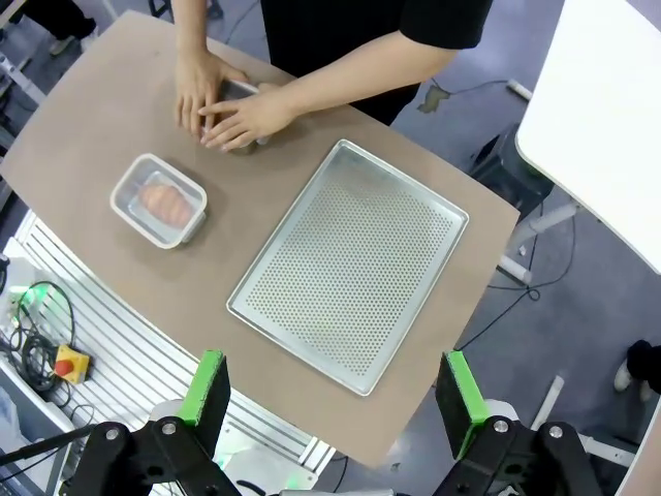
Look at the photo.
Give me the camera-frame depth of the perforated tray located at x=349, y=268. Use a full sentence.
The distance from the camera to the perforated tray located at x=349, y=268 is 69.2 cm.
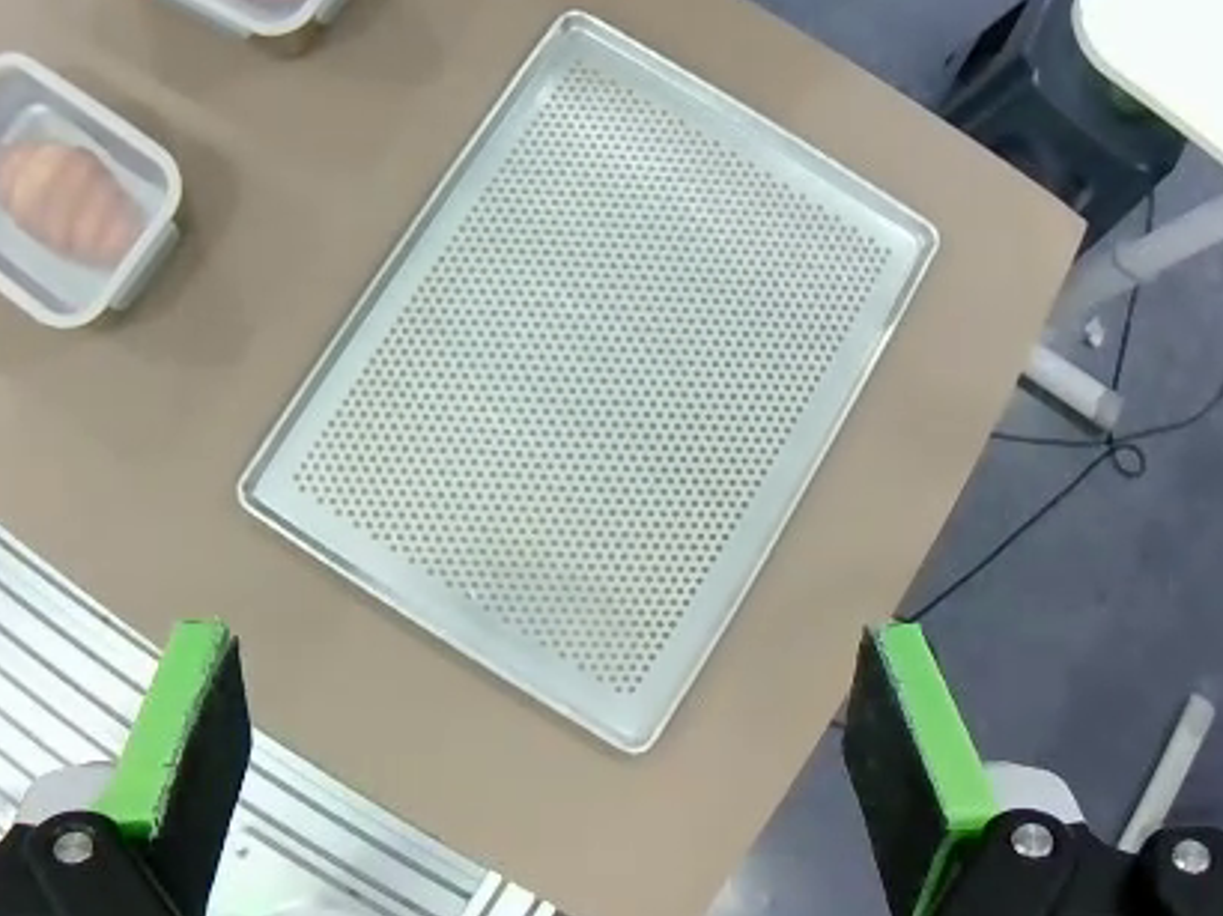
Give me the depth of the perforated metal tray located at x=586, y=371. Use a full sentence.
The distance from the camera to the perforated metal tray located at x=586, y=371 is 69.3 cm.
